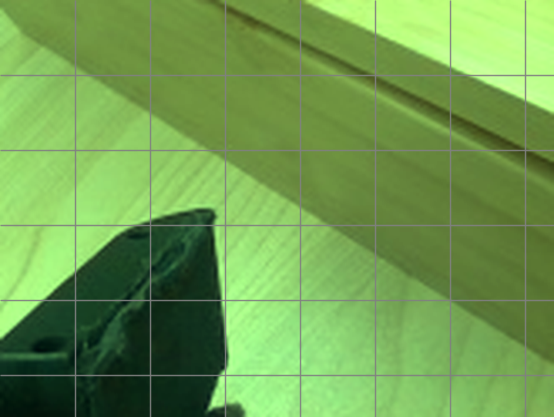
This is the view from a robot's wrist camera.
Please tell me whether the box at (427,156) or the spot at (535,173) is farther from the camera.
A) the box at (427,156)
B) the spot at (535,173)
A)
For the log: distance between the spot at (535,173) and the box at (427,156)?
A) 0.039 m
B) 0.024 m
B)
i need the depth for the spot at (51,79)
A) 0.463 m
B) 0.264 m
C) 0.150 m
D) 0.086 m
B)
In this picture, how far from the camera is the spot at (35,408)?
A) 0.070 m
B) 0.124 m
A)
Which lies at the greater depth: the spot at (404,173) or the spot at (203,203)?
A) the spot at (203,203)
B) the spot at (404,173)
A)
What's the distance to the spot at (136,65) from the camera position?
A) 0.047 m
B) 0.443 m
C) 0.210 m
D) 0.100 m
C)
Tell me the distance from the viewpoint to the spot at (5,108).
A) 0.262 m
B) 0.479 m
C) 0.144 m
A)
